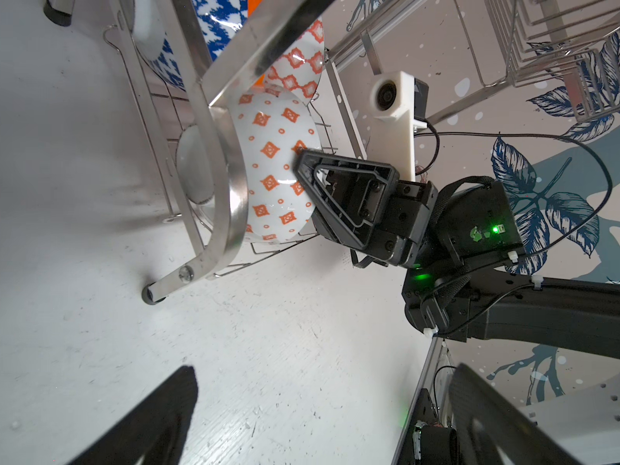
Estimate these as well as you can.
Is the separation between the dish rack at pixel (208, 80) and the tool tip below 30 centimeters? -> Yes
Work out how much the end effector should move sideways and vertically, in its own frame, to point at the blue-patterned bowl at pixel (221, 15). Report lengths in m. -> 0.062 meters left, 0.126 meters up
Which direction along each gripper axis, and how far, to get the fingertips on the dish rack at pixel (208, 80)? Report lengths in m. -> 0.048 meters left, 0.090 meters up, 0.068 meters forward
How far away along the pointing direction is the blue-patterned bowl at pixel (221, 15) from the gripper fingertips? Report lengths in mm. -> 147 millimeters
